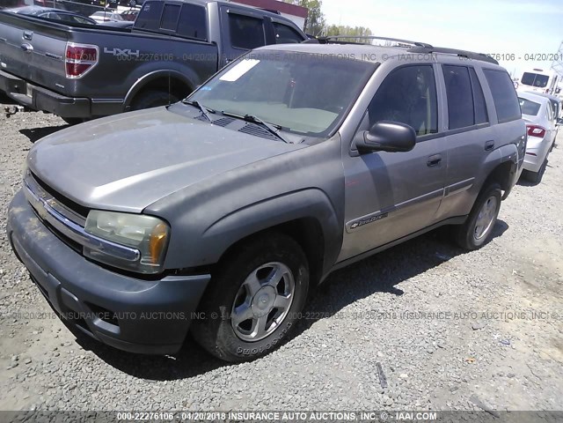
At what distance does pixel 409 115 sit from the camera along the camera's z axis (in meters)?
3.53

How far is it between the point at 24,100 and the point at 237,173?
179 inches

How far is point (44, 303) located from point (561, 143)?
62.4 feet

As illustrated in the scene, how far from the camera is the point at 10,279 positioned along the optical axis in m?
3.28

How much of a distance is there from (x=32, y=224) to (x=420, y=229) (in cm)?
289

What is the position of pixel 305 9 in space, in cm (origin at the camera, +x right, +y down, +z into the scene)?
(172, -1432, 3272)

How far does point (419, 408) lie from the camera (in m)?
2.69

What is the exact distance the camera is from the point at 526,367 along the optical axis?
3188 millimetres

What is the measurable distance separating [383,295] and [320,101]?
1.67m

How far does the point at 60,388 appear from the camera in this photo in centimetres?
247

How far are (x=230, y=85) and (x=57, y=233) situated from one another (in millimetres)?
1832

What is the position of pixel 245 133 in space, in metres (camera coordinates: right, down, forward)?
(-0.23, -0.51, 3.04)

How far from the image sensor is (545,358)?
11.0ft

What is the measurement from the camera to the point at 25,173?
9.91 feet

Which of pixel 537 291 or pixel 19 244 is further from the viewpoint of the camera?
pixel 537 291

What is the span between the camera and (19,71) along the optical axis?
592 centimetres

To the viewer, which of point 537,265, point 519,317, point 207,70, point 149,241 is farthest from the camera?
point 207,70

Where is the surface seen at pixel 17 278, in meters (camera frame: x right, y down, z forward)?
(-1.89, 0.48, 3.30)

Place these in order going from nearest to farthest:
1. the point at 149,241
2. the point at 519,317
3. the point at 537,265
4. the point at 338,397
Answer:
the point at 149,241, the point at 338,397, the point at 519,317, the point at 537,265

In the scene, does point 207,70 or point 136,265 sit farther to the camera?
point 207,70

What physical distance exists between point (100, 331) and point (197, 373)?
66 centimetres

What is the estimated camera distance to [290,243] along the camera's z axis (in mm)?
2748

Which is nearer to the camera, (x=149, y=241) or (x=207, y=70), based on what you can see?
(x=149, y=241)
